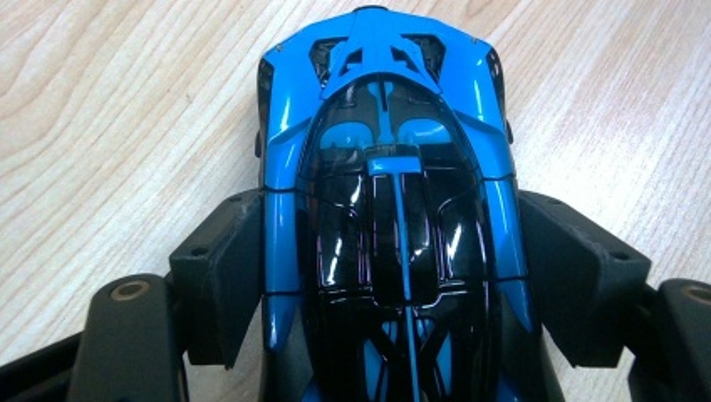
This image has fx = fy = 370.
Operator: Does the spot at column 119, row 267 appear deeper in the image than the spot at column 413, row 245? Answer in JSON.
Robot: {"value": true}
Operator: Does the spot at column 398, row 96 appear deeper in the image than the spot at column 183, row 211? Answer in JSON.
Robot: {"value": false}
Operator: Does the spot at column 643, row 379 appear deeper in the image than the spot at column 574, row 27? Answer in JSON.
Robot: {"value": false}
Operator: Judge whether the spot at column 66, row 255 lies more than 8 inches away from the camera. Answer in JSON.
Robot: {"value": false}
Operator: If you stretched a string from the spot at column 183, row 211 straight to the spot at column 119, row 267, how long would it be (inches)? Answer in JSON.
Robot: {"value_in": 1.0}
